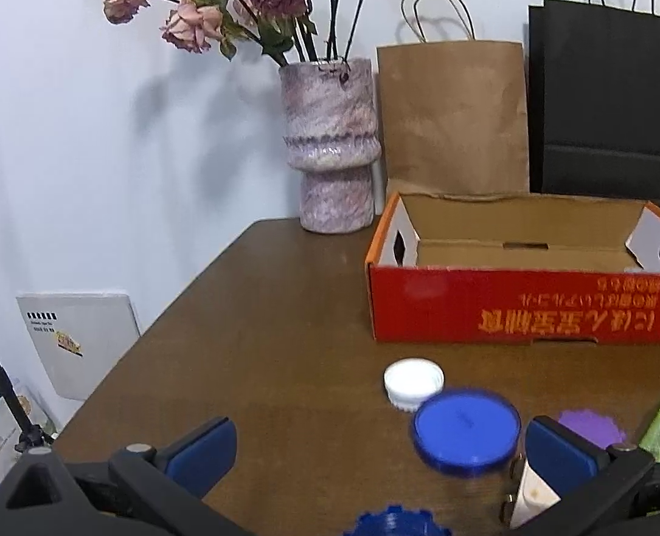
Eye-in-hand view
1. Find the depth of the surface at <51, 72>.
0.741 meters
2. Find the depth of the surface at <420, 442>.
0.249 meters
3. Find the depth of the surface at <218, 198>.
0.780 meters
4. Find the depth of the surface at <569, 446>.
0.099 meters
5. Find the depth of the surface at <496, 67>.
0.546 meters
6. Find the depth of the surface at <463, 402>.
0.270 meters
